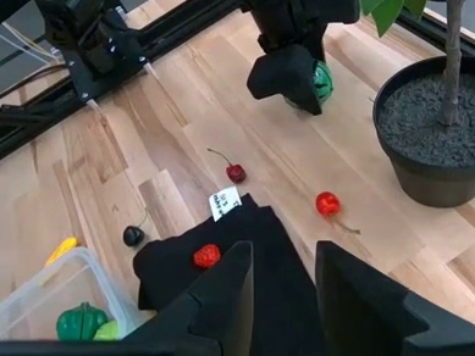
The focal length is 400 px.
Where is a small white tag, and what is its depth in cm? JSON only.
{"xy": [224, 200], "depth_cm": 45.9}
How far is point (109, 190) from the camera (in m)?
0.528
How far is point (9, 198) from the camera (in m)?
0.582
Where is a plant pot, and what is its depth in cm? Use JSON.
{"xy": [441, 187], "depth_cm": 33.6}
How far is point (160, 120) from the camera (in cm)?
57.3
